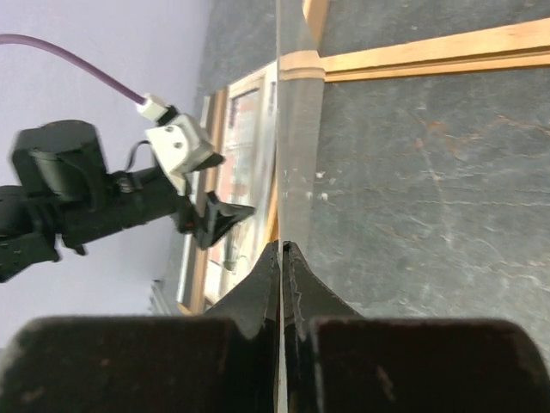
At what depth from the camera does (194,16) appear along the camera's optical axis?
2.730 ft

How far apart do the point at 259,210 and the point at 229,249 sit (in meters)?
0.101

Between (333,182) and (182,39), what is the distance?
0.641 m

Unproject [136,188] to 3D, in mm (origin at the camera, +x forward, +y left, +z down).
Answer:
(384, 142, -18)

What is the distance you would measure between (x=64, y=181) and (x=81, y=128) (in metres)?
0.050

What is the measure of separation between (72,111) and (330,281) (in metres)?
0.677

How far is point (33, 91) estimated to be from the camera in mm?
727

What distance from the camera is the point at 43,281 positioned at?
0.814 metres

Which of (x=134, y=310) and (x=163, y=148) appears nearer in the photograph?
(x=163, y=148)

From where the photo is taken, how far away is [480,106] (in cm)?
23.6

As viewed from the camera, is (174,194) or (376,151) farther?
(174,194)

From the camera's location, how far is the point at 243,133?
0.552 m

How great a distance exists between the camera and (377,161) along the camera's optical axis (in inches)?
12.27

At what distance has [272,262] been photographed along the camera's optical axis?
0.116 metres

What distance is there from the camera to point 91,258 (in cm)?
85.2

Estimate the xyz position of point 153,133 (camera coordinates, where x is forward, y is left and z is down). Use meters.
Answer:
(0.350, 0.113, -0.068)

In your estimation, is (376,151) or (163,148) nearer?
(376,151)

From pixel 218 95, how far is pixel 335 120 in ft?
1.157

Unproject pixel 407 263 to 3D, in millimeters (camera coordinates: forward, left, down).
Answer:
(273, -99, 43)

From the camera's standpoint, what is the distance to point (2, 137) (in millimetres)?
721

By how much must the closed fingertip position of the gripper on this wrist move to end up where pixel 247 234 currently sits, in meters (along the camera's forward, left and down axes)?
(0.349, 0.038, 0.020)

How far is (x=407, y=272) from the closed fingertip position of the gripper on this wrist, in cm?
15.9

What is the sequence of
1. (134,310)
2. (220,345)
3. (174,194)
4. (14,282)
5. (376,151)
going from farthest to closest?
(134,310), (14,282), (174,194), (376,151), (220,345)

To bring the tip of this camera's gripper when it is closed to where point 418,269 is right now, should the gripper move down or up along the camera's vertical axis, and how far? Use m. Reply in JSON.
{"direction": "down", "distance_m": 0.028}

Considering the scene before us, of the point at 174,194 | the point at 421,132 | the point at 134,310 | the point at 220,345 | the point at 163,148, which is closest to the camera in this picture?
the point at 220,345

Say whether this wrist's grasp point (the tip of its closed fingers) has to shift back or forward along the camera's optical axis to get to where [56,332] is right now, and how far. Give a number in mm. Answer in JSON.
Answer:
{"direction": "back", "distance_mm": 116}

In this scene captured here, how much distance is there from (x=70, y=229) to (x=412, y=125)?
0.325m
